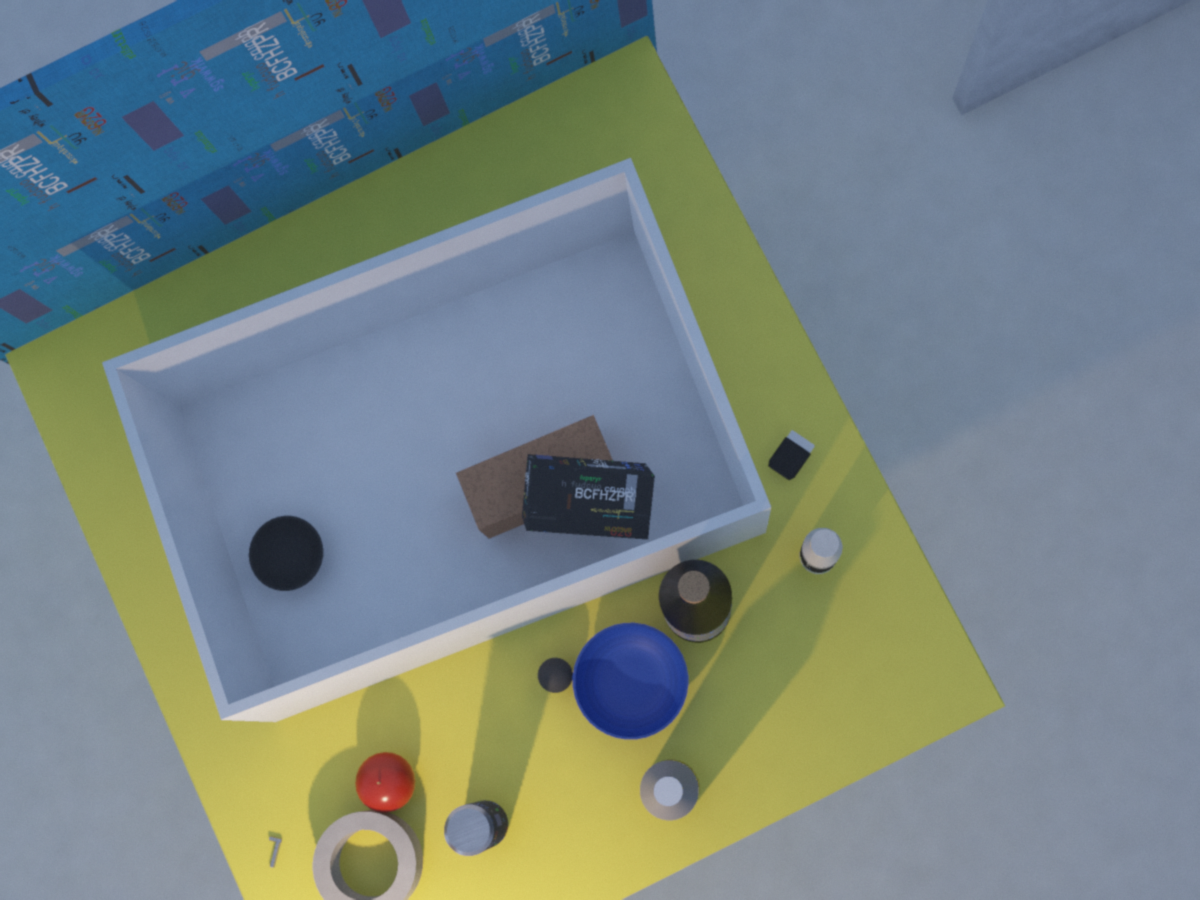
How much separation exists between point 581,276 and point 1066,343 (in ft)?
3.562

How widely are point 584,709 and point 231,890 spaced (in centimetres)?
107.8

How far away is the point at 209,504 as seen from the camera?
2.008 meters

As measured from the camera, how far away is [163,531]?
179.7cm

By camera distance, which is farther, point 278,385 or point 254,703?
point 278,385

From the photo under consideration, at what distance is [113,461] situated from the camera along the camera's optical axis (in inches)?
80.35

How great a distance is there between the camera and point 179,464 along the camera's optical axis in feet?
6.368

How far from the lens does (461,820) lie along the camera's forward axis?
1.812 metres

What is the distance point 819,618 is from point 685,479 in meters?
0.219

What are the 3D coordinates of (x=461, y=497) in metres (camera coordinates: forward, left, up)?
(2.002, 0.160, -0.055)

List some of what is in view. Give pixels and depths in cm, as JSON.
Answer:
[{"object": "bottle", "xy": [669, 789], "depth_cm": 180.9}, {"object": "bowl", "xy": [630, 681], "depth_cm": 195.3}]

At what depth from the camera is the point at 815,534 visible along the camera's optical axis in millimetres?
1846

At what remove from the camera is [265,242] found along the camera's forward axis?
207.3 cm

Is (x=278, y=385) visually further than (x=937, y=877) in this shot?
No

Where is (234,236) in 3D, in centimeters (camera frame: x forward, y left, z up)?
(206.5, 43.6, 25.5)

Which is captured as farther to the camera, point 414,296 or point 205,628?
point 414,296

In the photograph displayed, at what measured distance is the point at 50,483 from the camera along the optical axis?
2873 millimetres

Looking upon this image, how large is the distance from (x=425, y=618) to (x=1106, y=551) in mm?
1254
